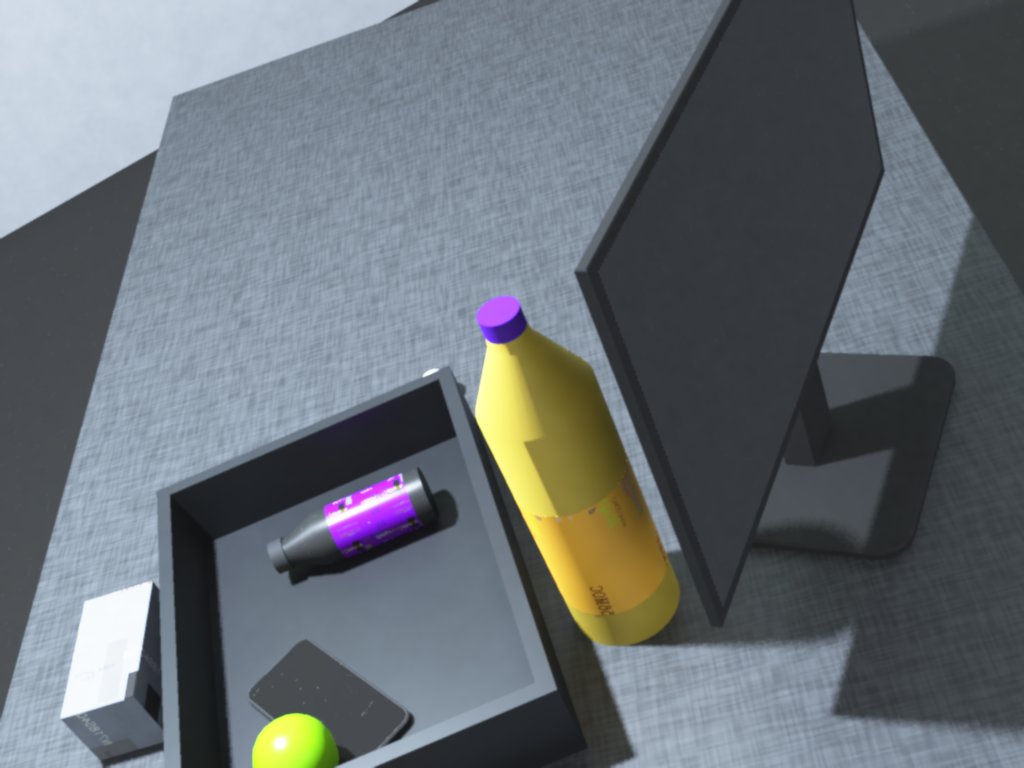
Work out how far the bottle at [573, 480] is from the camera's viewpoint.
92.8 cm

How far off is the box at [117, 673] from whoever took this picture?
111.6 cm

In this photo, does the monitor at [757, 303] lie less than 50 cm from the point the shot was taken from? Return a boolean.
False

Tell me if the spot at pixel [770, 62] is farther away than the phone at [330, 700]. Return a boolean.
False

How far from the camera would you say the spot at pixel [761, 738] is?
94.7 cm

What's the z-distance of the spot at pixel [343, 761] from the camera?
104.0 cm

